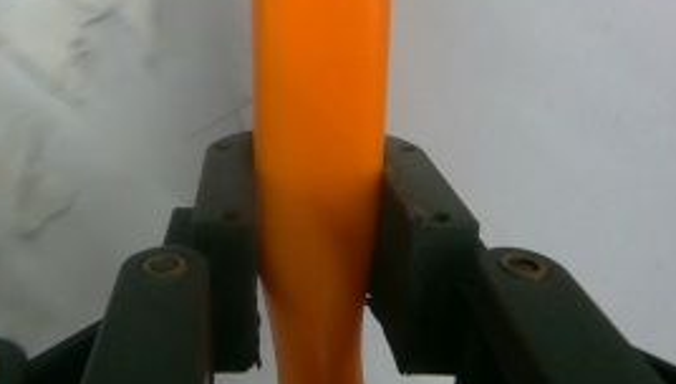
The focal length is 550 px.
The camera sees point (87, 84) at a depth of 169 millimetres.
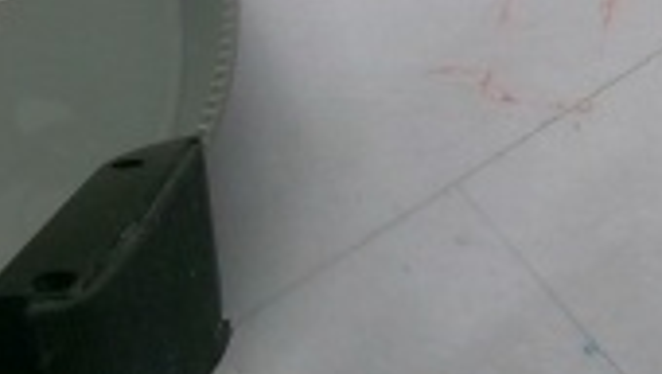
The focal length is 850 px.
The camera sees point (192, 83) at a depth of 182 millimetres.
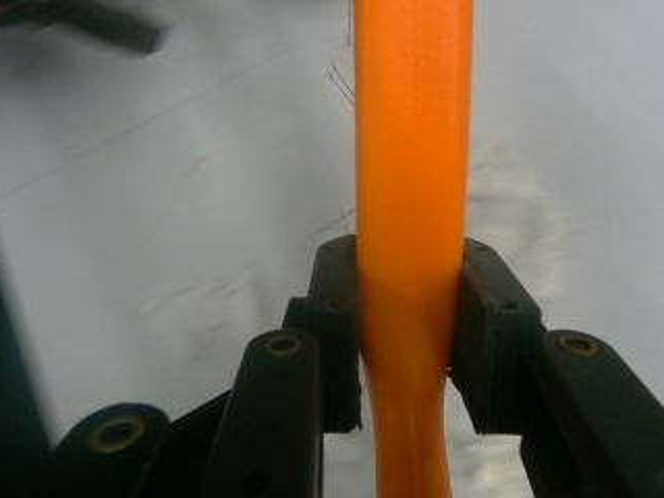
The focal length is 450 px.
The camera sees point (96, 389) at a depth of 229 millimetres.
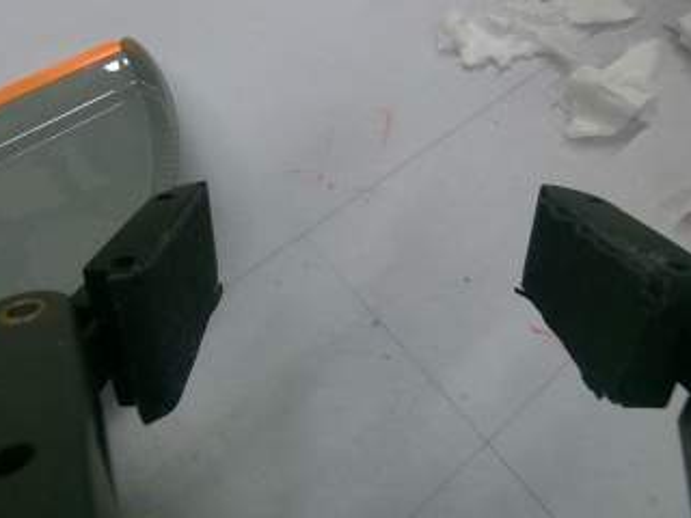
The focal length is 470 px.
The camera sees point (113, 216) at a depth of 177 millimetres.
